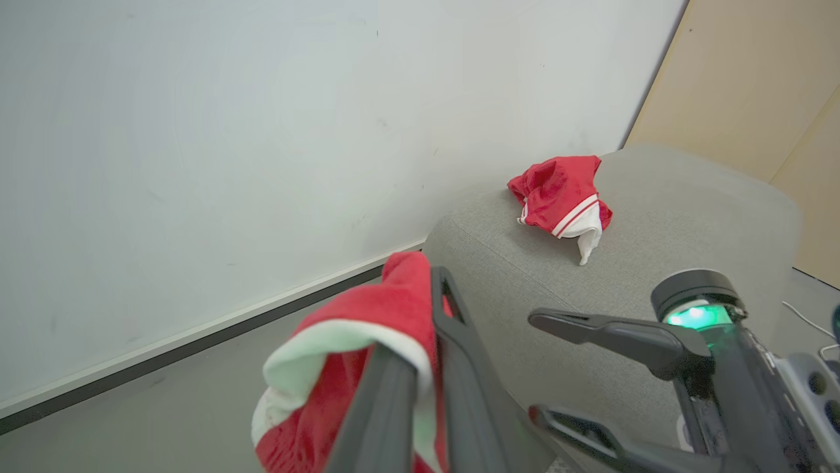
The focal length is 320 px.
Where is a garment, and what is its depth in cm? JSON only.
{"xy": [564, 209], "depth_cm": 48.7}
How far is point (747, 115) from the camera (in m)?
1.04
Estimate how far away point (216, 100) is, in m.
0.47
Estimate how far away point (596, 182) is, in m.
0.70
